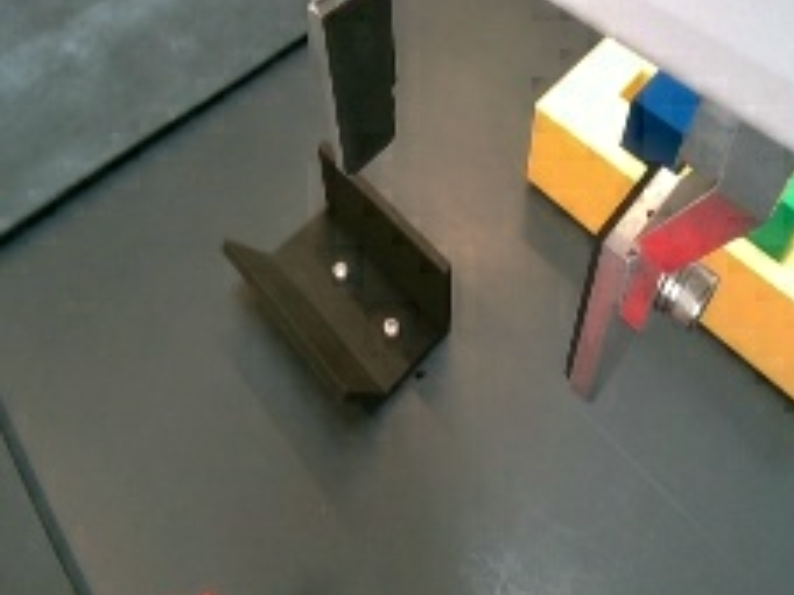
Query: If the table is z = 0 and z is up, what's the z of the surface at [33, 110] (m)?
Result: About 0.039 m
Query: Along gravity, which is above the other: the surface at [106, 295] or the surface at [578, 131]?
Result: The surface at [578, 131]
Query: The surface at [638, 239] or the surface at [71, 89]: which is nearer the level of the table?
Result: The surface at [71, 89]
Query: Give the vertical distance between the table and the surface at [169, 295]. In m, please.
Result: About 0.000 m
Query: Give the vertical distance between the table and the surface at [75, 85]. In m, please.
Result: About 0.039 m
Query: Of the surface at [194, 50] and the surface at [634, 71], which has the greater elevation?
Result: The surface at [634, 71]
